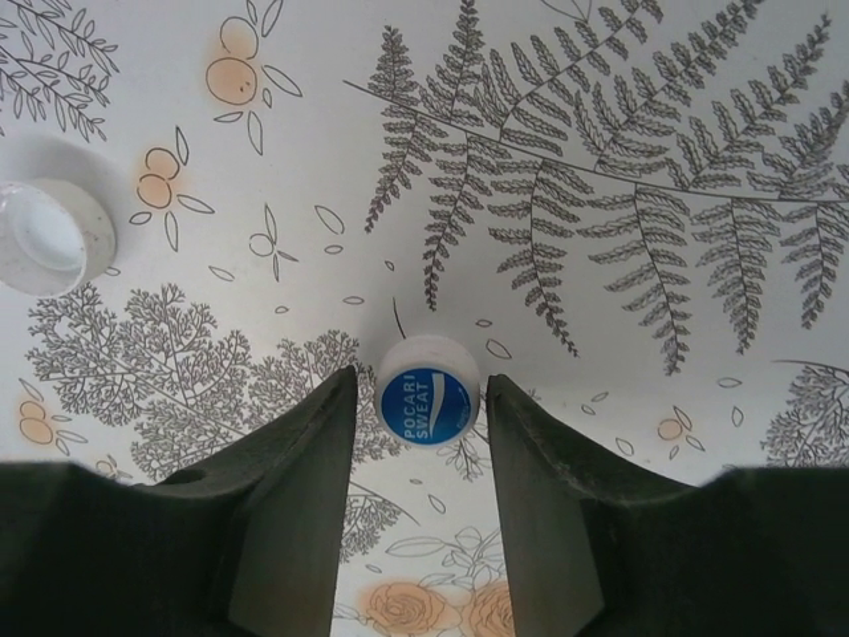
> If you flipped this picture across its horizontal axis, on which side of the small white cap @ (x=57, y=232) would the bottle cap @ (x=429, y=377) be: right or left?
right
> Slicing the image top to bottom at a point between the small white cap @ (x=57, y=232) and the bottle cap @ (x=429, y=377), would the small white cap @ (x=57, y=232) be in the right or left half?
left
